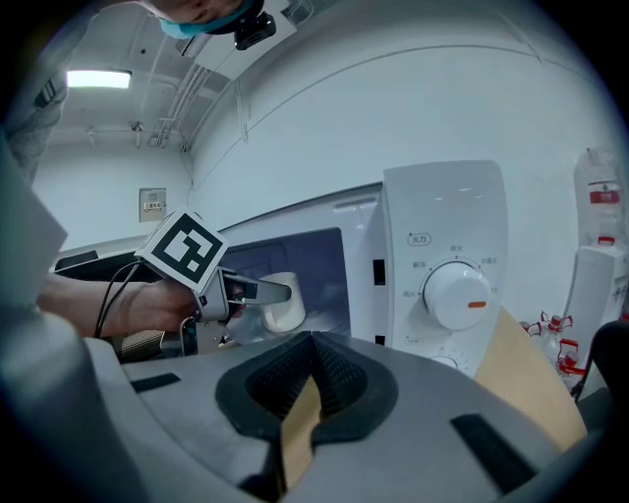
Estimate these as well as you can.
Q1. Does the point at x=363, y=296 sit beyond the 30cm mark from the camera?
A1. No

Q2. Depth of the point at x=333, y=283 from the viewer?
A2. 42.2cm

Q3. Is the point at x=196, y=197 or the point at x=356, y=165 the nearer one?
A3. The point at x=356, y=165

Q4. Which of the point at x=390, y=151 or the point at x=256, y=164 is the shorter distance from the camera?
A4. The point at x=390, y=151

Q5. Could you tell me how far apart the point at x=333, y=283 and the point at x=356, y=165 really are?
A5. 67.8cm

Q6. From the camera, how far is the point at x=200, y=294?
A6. 11.9cm

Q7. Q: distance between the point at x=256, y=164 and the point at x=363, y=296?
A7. 140.8cm

